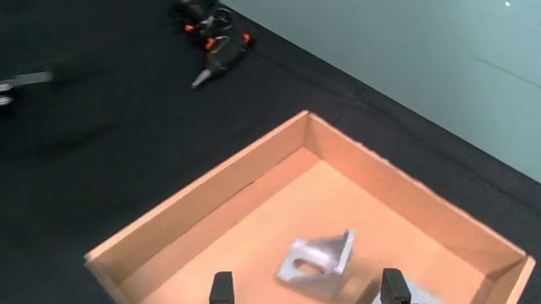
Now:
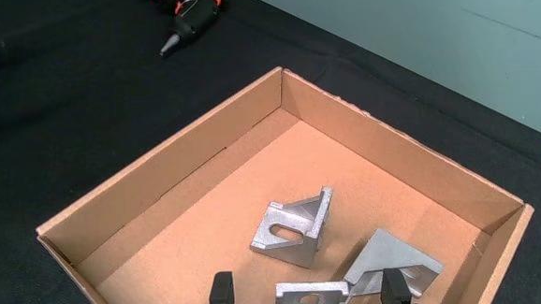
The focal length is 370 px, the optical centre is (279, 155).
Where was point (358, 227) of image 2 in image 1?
[374, 266]
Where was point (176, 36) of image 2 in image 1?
[207, 72]
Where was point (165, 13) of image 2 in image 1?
[195, 46]
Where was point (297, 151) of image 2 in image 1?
[318, 189]
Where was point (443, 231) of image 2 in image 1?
[450, 275]
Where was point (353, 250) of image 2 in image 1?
[368, 287]
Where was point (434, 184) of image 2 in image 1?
[444, 231]
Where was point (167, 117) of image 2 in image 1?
[198, 149]
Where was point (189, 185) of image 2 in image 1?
[219, 216]
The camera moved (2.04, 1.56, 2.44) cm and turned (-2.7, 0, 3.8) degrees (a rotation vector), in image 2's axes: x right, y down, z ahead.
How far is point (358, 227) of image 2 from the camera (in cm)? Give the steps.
In image 1: (374, 266)
Lens distortion: small
With the camera's turn undone = (374, 266) rotated by (2.7, 0, -3.8) degrees = (379, 241)
Parallax in x = 379 - 358 = 21 px
Pixels from centre = 379 - 279 = 100 px
Depth = (focal length * move right - pixels from centre * move ahead) / parallax = (370 * 2.04 - 100 * 2.44) / 21 = (754.8 - 244) / 21 = 510.8 / 21 = 24.3 cm
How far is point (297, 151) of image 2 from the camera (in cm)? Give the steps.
In image 1: (318, 189)
Lens distortion: small
With the camera's turn undone = (318, 189) rotated by (2.7, 0, -3.8) degrees = (319, 169)
Parallax in x = 319 - 297 = 22 px
Pixels from centre = 319 - 279 = 40 px
Depth = (focal length * move right - pixels from centre * move ahead) / parallax = (370 * 2.04 - 40 * 2.44) / 22 = (754.8 - 97.6) / 22 = 657.2 / 22 = 29.9 cm
